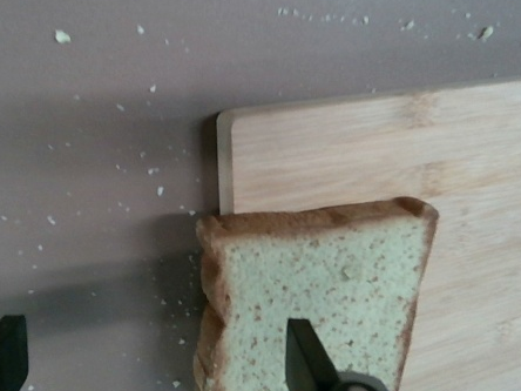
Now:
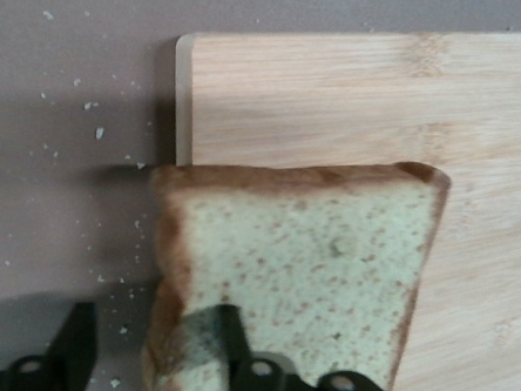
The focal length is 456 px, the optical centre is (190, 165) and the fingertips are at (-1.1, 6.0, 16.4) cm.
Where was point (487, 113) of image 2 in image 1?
[475, 150]
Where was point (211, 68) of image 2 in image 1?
[246, 140]
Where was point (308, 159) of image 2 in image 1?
[324, 201]
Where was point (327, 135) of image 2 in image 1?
[340, 181]
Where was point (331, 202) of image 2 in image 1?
[339, 238]
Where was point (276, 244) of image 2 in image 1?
[296, 274]
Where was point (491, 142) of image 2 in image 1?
[481, 173]
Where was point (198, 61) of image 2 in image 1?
[236, 136]
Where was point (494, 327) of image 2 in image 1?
[496, 326]
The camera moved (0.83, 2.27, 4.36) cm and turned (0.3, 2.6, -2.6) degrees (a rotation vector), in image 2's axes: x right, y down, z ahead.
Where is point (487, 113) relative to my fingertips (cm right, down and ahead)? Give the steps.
In image 1: (475, 150)
Lens distortion: small
Without the rotation = (475, 150) rotated by (-0.3, -2.6, 2.6) degrees = (447, 165)
Shift in y = 165 − 113 = 52 px
Pixels from centre = 165 − 165 = 0 px
Depth = (focal length × move down − pixels from centre × move ahead) ÷ shift = (456 × 2.27 − 0 × 4.36) ÷ 52 = (1035.12 − 0) ÷ 52 = 1035.12 ÷ 52 = 19.9 cm
Right of the camera ≈ 13.1 cm
Down from the camera ≈ -2.3 cm
Offset = (right, down, depth) − fingertips = (13.1, -2.3, 19.9) − (-1.1, 6.0, 16.4) = (14.2, -8.3, 3.5) cm
Between the fingers? no
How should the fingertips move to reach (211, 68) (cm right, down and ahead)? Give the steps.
In image 1: (246, 140)
Lens distortion: small
Without the rotation = (246, 140) rotated by (-0.3, -2.6, 2.6) degrees = (226, 145)
Shift in y = 145 − 68 = 77 px
Pixels from centre = 145 − 165 = -20 px
Depth = (focal length × move down − pixels from centre × move ahead) ÷ shift = (456 × 2.27 − (-20) × 4.36) ÷ 77 = (1035.12 − (-87.2)) ÷ 77 = 1122.32 ÷ 77 = 14.6 cm
Right of the camera = (x − centre x) × depth ÷ focal length = (211 − 190) × 14.6 ÷ 456 = 0.7 cm
Down from the camera = (y − centre y) × depth ÷ focal length = (68 − 165) × 14.6 ÷ 456 = -3.1 cm
Offset = (right, down, depth) − fingertips = (0.7, -3.1, 14.6) − (-1.1, 6.0, 16.4) = (1.8, -9.1, -1.8) cm
Between the fingers? no
